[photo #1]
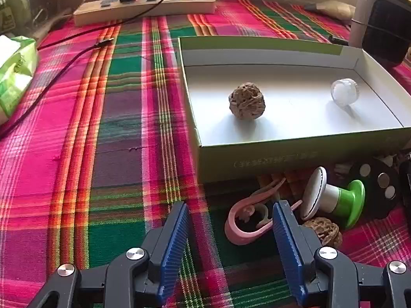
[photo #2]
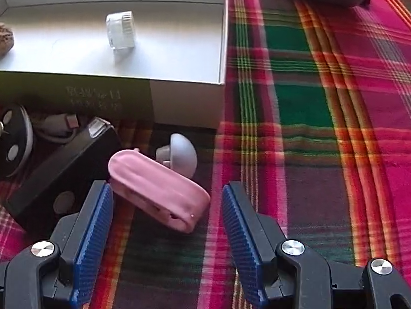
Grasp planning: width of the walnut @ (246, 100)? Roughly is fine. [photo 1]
roughly 28 mm
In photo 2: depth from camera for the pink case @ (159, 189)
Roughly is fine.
roughly 130 mm
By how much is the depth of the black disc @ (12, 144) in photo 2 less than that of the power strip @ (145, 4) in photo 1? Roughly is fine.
180 mm
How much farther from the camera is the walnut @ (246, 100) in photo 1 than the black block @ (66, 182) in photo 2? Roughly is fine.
46 mm
